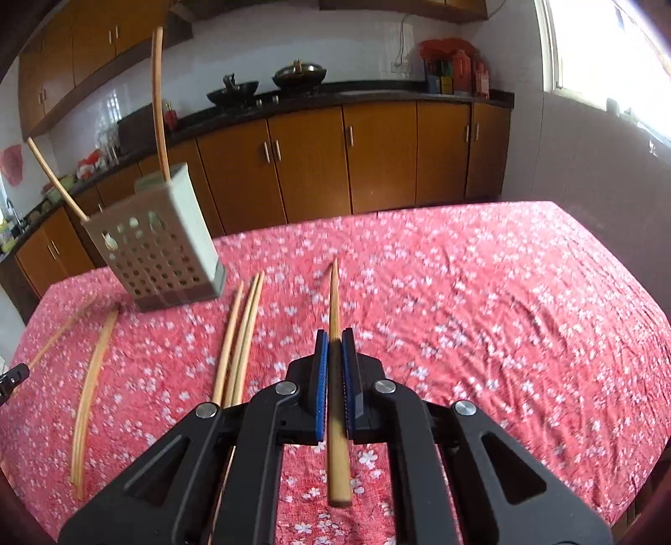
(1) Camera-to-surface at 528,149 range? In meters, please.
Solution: 1.167 m.
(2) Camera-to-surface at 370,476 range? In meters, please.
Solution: 0.128 m.
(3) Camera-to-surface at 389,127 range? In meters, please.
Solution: 1.199 m.
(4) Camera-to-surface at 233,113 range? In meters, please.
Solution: 1.098 m.
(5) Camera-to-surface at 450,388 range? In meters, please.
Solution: 0.169 m.
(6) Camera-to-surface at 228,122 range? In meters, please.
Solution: 1.034 m.
